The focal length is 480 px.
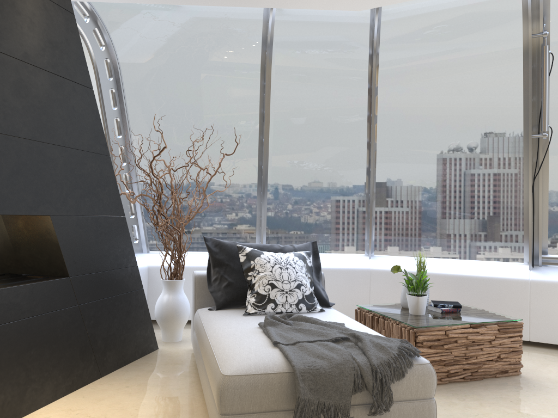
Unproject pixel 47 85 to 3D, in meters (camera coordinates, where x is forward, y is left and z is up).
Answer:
(2.92, 1.40, 0.74)

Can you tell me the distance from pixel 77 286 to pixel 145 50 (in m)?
2.80

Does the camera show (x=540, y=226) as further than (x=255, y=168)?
No

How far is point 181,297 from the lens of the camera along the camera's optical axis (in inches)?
175

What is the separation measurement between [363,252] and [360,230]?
0.28 m

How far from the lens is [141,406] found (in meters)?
2.95

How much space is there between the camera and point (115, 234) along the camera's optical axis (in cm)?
360

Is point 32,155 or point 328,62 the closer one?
point 32,155

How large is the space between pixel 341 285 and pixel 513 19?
3.05m

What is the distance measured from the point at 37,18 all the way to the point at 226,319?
7.31 feet

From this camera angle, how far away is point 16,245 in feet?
10.3

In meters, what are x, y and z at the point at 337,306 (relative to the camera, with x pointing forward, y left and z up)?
(5.23, -0.63, -1.05)

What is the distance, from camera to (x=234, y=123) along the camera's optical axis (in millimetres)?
5290

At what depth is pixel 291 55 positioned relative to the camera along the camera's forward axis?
5080 millimetres

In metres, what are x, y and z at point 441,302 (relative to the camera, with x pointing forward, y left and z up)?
(3.99, -1.34, -0.78)

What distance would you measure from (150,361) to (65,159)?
5.77ft

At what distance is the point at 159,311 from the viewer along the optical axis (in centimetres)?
439

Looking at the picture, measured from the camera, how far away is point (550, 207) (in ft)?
15.6

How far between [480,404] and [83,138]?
123 inches

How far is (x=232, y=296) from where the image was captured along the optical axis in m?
3.72

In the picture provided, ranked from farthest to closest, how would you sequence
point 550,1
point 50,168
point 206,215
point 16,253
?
point 206,215 → point 550,1 → point 16,253 → point 50,168

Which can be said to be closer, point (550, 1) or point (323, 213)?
point (550, 1)

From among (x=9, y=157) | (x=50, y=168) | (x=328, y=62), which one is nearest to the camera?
(x=9, y=157)
